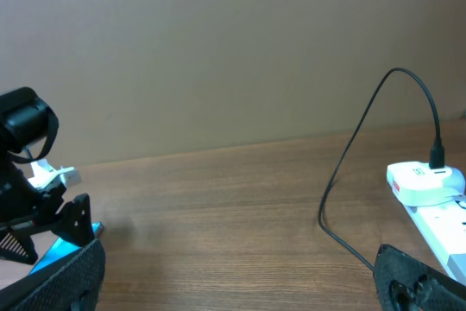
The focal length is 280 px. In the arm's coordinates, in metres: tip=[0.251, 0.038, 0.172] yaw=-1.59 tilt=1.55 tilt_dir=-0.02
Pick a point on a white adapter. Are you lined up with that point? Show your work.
White adapter: pixel (425, 187)
Where the gripper would land if it went straight down: below the picture
Gap right in the picture: about 0.184 m
Gap up in the picture: about 0.195 m
Picture right, in the arm's axes = (cos(yaw), sin(yaw)) = (cos(-1.59), sin(-1.59)) = (-0.019, -1.000)
Picture up, in the arm's axes = (-sin(yaw), cos(yaw)) = (1.000, -0.019)
Move = gap right * picture right + gap up * picture up = 0.184 * (-0.019, -1.000) + 0.195 * (1.000, -0.019) = (0.192, -0.188) m
Target = tip + move = (0.251, 0.038) + (0.192, -0.188) = (0.443, -0.150) m
Length of the move = sqrt(0.192^2 + (-0.188)^2) = 0.269 m
Lined up (within 0.02 m)? 0.269 >= 0.02, so no
